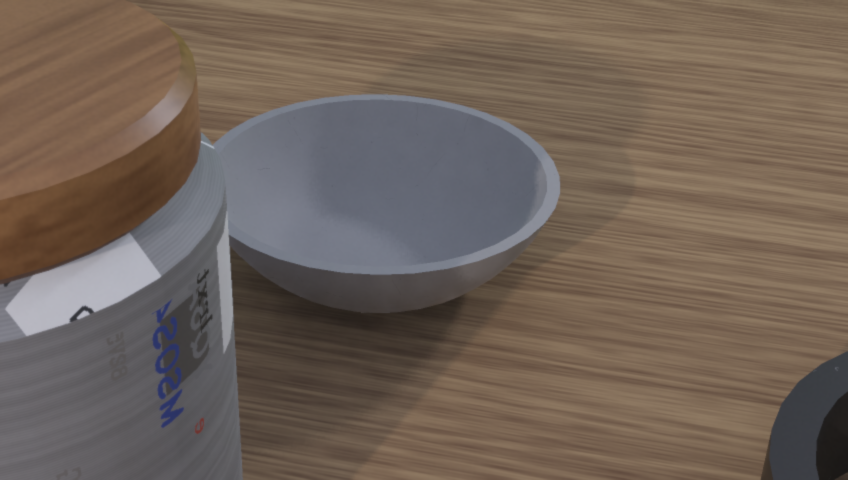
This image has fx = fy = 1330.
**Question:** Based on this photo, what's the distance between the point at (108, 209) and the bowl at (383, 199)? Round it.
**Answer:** Going straight from the point at (108, 209) to the bowl at (383, 199) covers 17 cm.

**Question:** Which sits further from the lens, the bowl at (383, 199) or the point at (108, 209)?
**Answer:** Of the two, the point at (108, 209) and the bowl at (383, 199), the farther is the bowl at (383, 199).

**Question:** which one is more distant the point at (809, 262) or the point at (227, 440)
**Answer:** Between the point at (809, 262) and the point at (227, 440), the greater distance from the camera belongs to the point at (809, 262).

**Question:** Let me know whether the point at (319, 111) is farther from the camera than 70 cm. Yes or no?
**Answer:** No.

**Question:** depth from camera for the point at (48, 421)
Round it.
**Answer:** The point at (48, 421) sits 17 cm from the camera.

